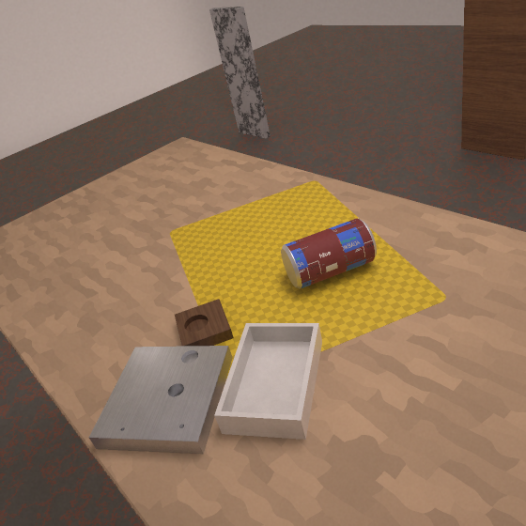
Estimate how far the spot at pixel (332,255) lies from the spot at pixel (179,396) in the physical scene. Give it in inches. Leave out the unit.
10.8
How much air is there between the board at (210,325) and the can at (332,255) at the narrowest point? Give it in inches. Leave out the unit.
4.2
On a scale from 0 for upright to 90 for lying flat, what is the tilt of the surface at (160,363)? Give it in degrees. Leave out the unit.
90
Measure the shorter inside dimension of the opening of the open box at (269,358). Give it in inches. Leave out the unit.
3.2
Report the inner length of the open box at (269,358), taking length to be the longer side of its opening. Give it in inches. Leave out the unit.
5.1
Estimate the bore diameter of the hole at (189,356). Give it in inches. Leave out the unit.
0.9
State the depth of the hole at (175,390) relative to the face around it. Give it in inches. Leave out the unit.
0.6
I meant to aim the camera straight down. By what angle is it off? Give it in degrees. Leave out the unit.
55
